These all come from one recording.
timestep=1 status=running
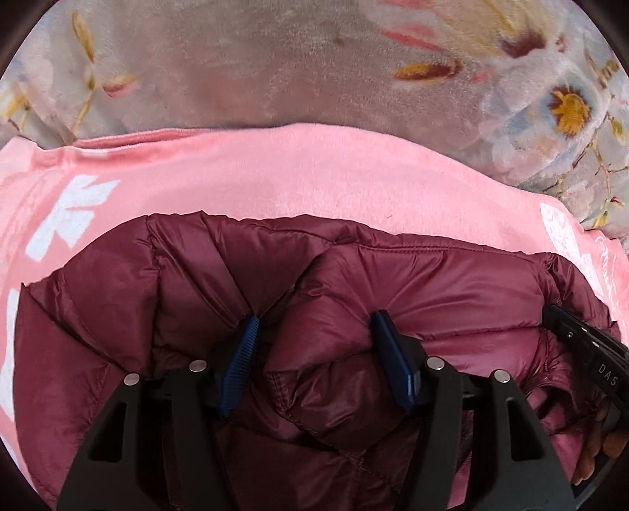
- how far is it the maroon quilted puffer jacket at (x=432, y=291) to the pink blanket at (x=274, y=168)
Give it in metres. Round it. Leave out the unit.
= 0.12
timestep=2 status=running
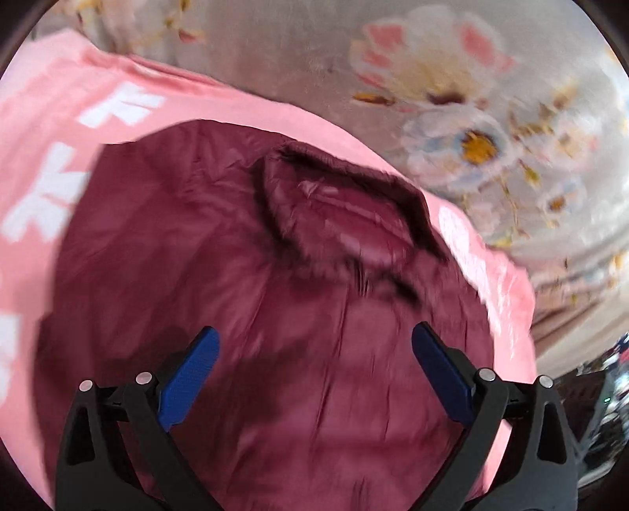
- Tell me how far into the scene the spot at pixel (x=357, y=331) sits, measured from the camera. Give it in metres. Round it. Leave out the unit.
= 0.20
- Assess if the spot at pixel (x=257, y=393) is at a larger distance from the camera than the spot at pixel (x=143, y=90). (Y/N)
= N
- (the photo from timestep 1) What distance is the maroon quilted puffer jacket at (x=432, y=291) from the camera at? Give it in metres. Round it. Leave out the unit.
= 0.11
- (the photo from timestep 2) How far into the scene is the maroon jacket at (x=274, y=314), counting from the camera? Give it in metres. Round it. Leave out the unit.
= 0.17
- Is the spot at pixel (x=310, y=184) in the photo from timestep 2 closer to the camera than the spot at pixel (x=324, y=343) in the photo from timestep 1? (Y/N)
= N
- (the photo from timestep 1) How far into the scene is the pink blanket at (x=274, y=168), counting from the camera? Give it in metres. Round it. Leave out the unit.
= 0.16
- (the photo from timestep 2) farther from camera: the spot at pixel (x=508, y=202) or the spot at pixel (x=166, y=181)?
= spot at pixel (x=508, y=202)
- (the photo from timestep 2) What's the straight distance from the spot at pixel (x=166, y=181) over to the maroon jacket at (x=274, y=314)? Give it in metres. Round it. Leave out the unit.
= 0.14
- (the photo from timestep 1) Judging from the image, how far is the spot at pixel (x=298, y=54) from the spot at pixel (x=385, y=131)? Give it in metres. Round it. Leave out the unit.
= 0.11
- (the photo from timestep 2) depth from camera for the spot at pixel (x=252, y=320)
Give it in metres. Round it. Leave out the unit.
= 0.16
